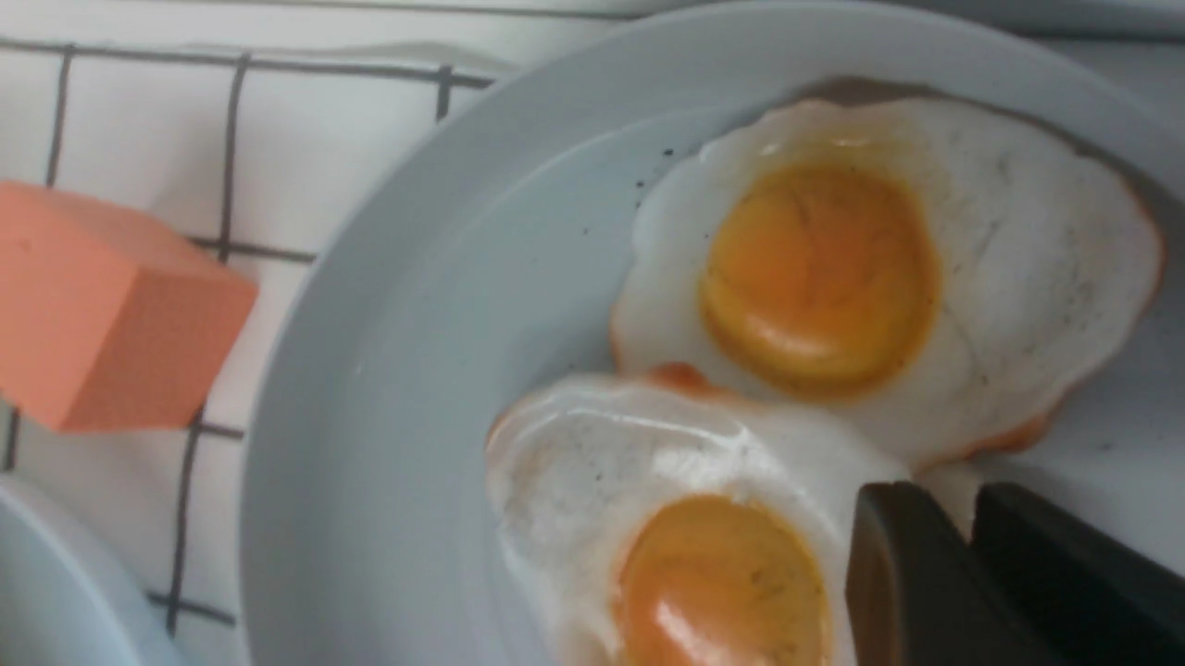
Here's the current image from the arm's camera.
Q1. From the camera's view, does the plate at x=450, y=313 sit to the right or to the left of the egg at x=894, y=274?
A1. Left.

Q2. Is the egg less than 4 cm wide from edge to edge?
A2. Nope.

